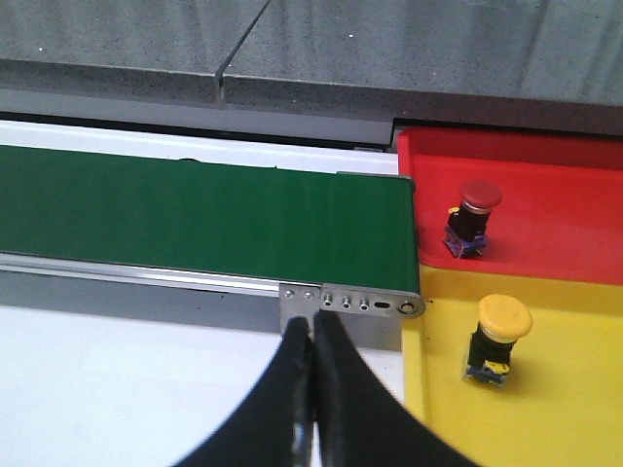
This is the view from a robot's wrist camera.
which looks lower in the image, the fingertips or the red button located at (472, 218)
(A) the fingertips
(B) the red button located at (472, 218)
A
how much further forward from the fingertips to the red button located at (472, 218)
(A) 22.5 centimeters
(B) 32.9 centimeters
B
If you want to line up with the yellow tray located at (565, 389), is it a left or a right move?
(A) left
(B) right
B
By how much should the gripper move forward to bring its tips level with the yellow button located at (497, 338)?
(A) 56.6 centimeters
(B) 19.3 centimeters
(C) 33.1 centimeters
B
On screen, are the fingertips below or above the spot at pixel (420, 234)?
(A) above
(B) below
B
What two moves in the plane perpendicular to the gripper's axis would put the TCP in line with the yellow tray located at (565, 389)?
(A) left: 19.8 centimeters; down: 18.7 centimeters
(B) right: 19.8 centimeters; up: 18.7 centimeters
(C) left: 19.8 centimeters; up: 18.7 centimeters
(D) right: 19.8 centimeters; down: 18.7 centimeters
D
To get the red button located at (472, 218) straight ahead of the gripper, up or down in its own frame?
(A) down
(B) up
A
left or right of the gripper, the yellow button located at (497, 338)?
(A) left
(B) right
B
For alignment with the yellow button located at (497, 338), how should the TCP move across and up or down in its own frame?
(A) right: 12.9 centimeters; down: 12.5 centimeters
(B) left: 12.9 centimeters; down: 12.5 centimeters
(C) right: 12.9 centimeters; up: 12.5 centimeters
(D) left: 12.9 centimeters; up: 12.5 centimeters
A
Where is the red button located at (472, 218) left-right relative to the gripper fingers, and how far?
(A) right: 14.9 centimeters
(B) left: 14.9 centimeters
A
